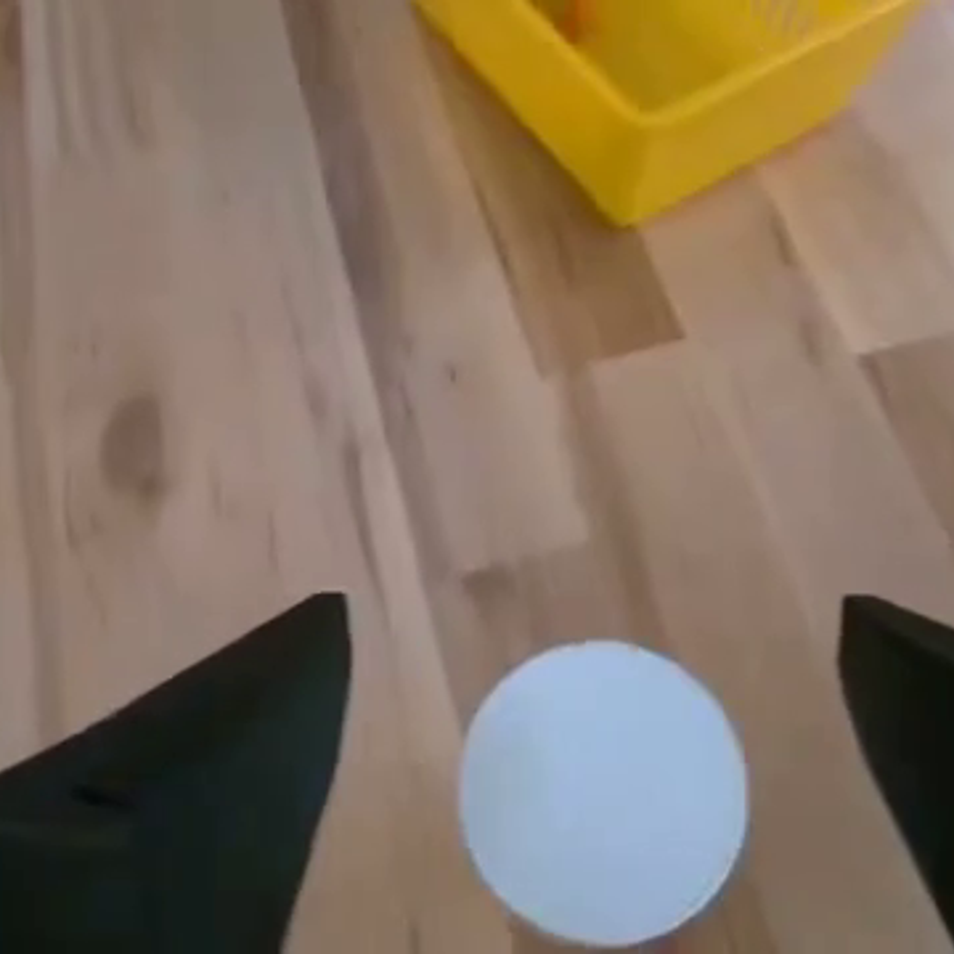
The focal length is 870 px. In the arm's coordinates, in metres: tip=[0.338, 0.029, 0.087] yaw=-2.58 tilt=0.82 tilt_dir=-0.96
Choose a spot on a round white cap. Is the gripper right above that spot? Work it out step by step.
Round white cap: pixel (605, 791)
Spot straight below the gripper: (606, 684)
Gap right in the picture ~ -0.001 m
Gap up in the picture ~ -0.016 m
Picture right, in the arm's axes = (cos(yaw), sin(yaw)) = (cos(-2.58), sin(-2.58)) = (-0.846, -0.533)
Picture up, in the arm's axes = (-sin(yaw), cos(yaw)) = (0.533, -0.846)
Move = gap right * picture right + gap up * picture up = -0.001 * (-0.846, -0.533) + (-0.016) * (0.533, -0.846) = (-0.008, 0.014) m
Goal = tip + move = (0.338, 0.029) + (-0.008, 0.014) = (0.330, 0.043) m
Length of the move = sqrt((-0.008)**2 + 0.014**2) = 0.016 m
Lined up (within 0.02 m)? 0.016 < 0.02, so yes
